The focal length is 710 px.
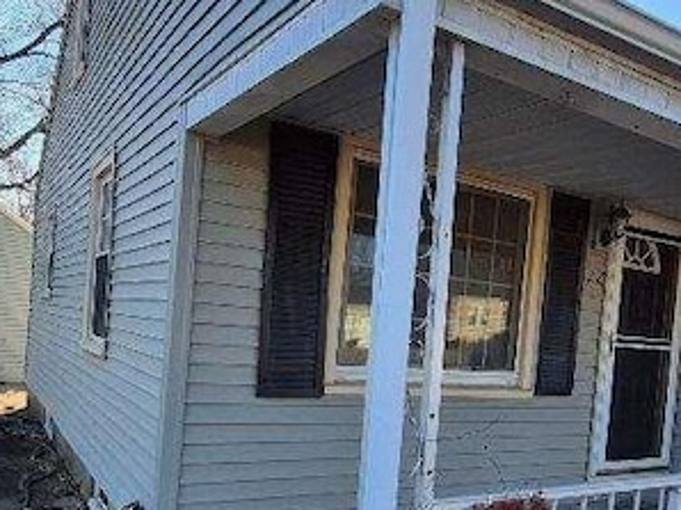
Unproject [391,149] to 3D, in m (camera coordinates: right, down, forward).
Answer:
(0.15, -0.29, 2.06)

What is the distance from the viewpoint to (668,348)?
575 cm

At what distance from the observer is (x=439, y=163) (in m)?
2.15

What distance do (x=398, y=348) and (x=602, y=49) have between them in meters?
1.31

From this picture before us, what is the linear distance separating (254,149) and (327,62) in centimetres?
133

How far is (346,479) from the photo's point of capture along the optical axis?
4131 millimetres

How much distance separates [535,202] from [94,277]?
3756mm

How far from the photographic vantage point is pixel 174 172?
4.02m

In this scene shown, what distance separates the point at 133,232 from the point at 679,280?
14.1ft

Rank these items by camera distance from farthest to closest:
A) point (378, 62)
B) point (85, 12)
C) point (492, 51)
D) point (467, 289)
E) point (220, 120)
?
point (85, 12)
point (467, 289)
point (220, 120)
point (378, 62)
point (492, 51)

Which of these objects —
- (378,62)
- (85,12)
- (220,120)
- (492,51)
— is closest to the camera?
(492,51)

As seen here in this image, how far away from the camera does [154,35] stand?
16.2 ft

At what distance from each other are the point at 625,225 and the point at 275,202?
2.71 m

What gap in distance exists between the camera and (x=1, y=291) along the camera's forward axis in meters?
15.0

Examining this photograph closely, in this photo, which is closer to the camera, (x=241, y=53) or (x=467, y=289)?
(x=241, y=53)

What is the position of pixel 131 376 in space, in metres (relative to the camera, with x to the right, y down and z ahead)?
(-1.31, 0.78, 4.54)

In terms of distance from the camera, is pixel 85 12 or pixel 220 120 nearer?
pixel 220 120

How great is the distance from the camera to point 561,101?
2.69 m

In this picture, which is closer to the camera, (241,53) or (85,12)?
(241,53)

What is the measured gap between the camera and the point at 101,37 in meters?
6.83

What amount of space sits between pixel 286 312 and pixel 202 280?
0.48 meters

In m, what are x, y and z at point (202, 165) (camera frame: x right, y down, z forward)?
(-0.71, -0.44, 3.87)

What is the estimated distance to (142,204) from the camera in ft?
15.8
